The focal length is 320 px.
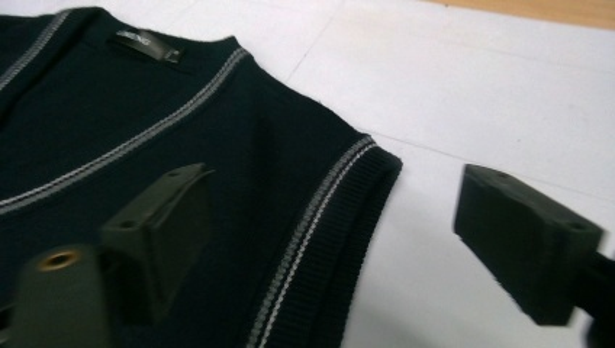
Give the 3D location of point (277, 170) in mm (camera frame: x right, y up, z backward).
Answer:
(-15, 2, -164)

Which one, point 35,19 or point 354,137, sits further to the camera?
point 35,19

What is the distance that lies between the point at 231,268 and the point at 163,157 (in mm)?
76

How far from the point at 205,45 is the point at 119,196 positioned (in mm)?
123

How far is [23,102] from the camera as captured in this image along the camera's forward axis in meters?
0.201

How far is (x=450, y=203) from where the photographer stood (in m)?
0.155

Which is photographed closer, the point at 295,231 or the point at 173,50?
the point at 295,231

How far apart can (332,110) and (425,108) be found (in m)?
0.056

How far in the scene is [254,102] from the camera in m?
0.190

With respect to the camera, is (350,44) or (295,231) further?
(350,44)

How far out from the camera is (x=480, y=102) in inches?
7.50

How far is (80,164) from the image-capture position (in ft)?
0.551

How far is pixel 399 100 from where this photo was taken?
194mm

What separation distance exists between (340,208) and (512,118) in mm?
120

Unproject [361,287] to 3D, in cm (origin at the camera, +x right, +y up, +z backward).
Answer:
(2.4, -4.9, -13.6)

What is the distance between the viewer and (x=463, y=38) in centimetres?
22.6

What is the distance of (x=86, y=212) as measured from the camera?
0.503ft

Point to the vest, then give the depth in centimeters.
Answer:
[180, 123], 18.4 centimeters
